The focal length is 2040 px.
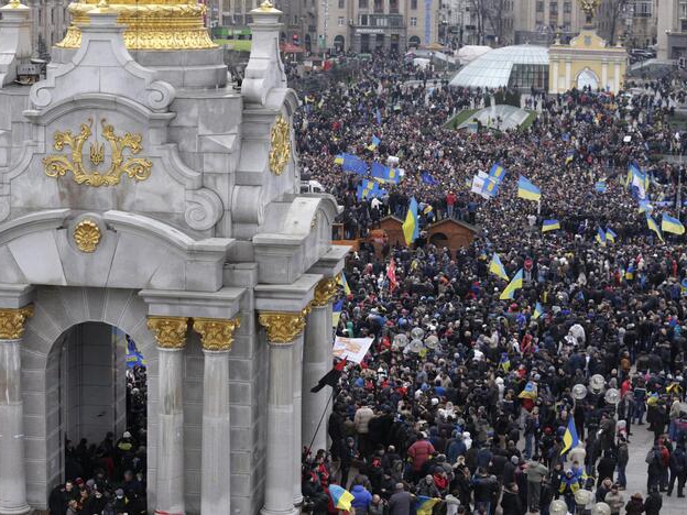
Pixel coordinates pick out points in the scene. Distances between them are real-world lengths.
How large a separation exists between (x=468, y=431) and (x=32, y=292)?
9898 mm

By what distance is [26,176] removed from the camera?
30.2 m

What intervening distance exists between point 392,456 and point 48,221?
7.68 metres

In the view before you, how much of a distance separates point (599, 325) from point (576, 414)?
7.21 metres

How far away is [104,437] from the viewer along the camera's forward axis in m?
34.3

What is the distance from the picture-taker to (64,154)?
98.6 feet

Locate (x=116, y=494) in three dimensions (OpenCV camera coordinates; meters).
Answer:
(-3.43, 3.58, 30.76)

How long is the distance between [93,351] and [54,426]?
2.74 meters

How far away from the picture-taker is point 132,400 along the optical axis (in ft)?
119

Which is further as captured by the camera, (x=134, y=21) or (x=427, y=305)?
(x=427, y=305)

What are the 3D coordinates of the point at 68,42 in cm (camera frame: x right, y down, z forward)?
(-423, -331, 3133)

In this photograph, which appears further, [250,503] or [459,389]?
[459,389]

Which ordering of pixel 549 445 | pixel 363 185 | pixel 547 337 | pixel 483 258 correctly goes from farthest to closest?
pixel 363 185
pixel 483 258
pixel 547 337
pixel 549 445

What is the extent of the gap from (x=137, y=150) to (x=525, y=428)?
12.1 m

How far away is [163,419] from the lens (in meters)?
30.0

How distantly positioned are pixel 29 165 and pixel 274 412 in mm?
5182

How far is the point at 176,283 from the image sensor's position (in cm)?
2964

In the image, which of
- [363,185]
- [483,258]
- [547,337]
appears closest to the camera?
[547,337]

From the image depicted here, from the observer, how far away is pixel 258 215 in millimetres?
30015

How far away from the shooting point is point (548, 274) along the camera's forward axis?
54.8 meters

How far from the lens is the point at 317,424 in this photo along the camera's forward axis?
109ft

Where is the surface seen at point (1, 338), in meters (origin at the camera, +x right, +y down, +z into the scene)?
(-5.09, 1.21, 30.31)
